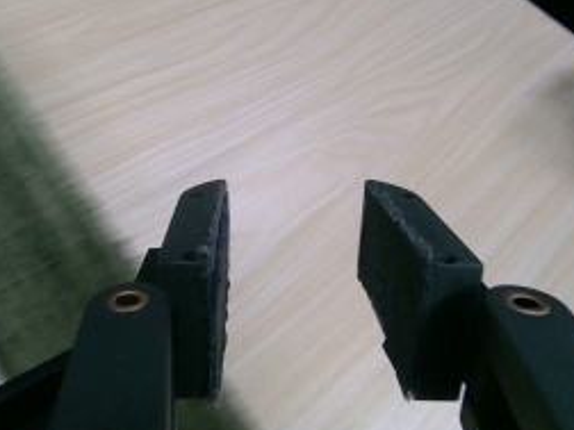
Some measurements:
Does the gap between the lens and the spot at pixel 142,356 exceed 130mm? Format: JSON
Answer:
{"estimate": false}
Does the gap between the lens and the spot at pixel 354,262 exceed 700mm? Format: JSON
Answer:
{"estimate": false}
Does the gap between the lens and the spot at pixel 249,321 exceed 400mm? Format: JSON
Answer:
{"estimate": false}
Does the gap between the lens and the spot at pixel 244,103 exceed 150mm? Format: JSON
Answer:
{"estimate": true}
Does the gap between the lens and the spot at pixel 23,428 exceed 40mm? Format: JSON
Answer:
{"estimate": true}
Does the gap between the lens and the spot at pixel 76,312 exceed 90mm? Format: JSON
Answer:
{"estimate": true}
